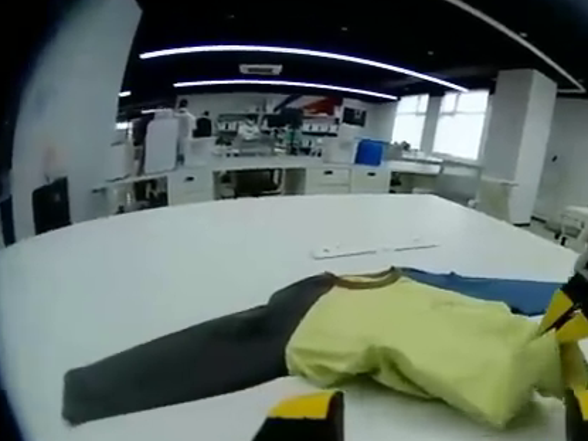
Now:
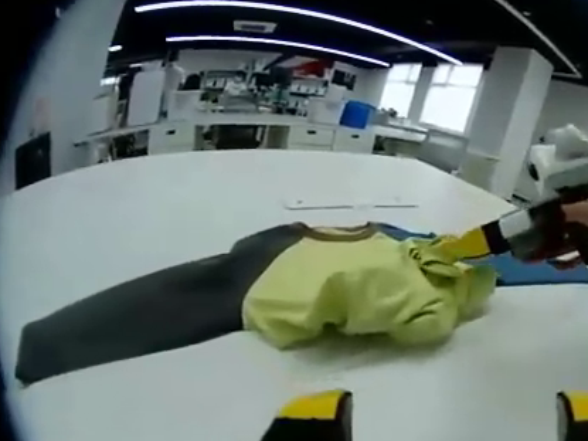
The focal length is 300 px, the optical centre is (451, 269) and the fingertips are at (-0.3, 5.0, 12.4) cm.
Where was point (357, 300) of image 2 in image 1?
[391, 346]
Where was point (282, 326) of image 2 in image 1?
[325, 372]
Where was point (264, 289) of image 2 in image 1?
[303, 338]
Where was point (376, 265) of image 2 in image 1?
[404, 309]
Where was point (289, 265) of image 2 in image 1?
[324, 314]
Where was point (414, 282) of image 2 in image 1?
[442, 324]
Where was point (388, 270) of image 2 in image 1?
[416, 313]
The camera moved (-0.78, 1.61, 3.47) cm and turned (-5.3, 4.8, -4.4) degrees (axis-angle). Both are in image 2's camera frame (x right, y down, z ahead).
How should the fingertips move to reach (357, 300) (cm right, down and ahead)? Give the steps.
Same point in image 1: (391, 346)
Lens distortion: too large to triangulate
Depth by eye ≈ 23.5 cm
Right of the camera ≈ -7.7 cm
Down from the camera ≈ 2.5 cm
From the fingertips = (right, down, depth) − fingertips = (-7.7, 2.5, 23.5) − (-0.3, 5.0, 12.4) = (-7.4, -2.5, 11.1) cm
Between the fingers? no
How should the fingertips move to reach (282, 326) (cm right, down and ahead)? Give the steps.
Same point in image 1: (325, 372)
Lens distortion: too large to triangulate
Depth by eye ≈ 21.8 cm
Right of the camera ≈ -14.1 cm
Down from the camera ≈ 4.8 cm
From the fingertips = (right, down, depth) − fingertips = (-14.1, 4.8, 21.8) − (-0.3, 5.0, 12.4) = (-13.8, -0.2, 9.4) cm
Between the fingers? no
